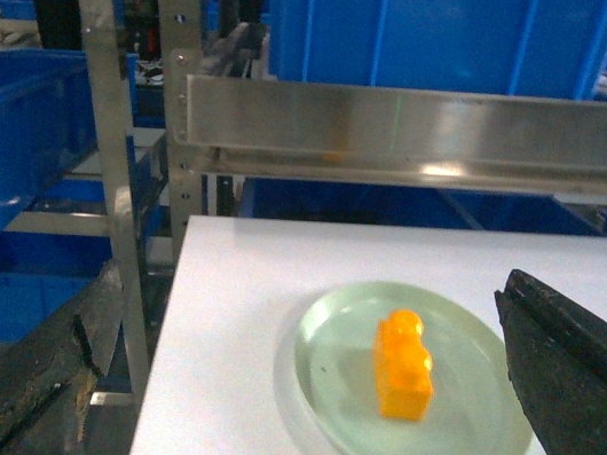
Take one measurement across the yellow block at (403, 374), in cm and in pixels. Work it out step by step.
Physical size: about 7.7 cm
Edge pixels: (399, 310), (406, 419)
Size in the image = sqrt((406 - 399)^2 + (419 - 310)^2) = 109 px
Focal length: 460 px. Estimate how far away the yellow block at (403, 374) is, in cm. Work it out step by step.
Distance = focal length * physical size / size in the image = 460 * 7.7 / 109 = 32.5 cm
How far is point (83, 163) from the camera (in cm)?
87.3
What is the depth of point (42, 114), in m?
0.667
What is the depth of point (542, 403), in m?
0.089
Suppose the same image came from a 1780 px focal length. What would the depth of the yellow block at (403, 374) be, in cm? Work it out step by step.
Distance = focal length * physical size / size in the image = 1780 * 7.7 / 109 = 125.7 cm
